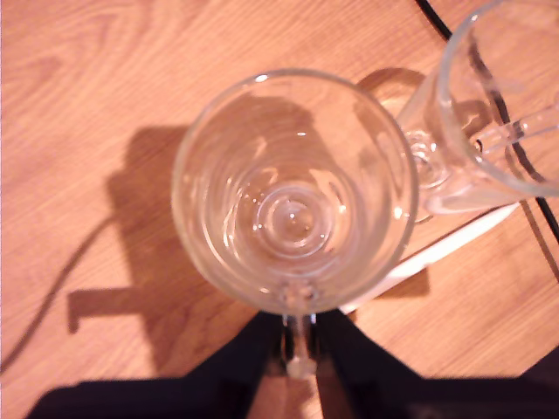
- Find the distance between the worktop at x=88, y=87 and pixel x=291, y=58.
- 11.3 cm
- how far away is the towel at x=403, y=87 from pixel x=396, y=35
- This photo doesn't show any towel.
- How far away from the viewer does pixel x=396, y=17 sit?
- 23.8 cm
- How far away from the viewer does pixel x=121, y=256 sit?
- 20.6 cm
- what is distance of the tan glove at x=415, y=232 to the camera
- The camera can't see the tan glove from here.
